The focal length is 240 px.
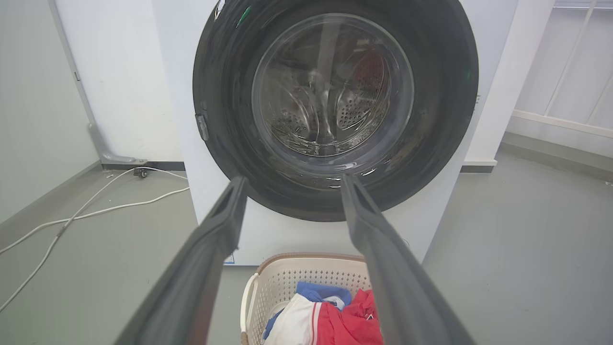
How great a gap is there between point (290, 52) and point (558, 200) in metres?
1.343

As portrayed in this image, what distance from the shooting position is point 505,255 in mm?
736

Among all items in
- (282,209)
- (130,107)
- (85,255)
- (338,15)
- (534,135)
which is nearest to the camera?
(338,15)

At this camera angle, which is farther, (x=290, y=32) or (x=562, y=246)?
(x=562, y=246)

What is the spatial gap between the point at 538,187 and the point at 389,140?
1.130m

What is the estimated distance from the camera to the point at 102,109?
1.020m

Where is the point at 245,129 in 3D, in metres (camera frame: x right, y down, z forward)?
(-0.115, -0.068, 0.456)

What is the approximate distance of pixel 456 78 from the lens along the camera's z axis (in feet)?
1.259

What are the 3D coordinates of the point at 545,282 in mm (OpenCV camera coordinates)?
(708, 348, 644)

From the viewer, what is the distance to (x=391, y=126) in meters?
0.493

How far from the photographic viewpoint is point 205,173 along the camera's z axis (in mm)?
511

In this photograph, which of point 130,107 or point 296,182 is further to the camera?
point 130,107

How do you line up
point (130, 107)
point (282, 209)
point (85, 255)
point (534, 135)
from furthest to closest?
1. point (534, 135)
2. point (130, 107)
3. point (85, 255)
4. point (282, 209)

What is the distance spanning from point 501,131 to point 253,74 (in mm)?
1235

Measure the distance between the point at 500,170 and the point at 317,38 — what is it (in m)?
1.328

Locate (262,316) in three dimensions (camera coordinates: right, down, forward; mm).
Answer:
(-93, 333, 505)

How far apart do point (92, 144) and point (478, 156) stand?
6.137 ft

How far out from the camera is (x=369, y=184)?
1.582 feet

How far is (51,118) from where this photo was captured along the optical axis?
0.861m

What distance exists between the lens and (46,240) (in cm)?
74.4

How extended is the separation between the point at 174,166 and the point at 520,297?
1405 millimetres

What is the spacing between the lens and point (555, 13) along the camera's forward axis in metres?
1.159

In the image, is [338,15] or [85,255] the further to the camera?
[85,255]
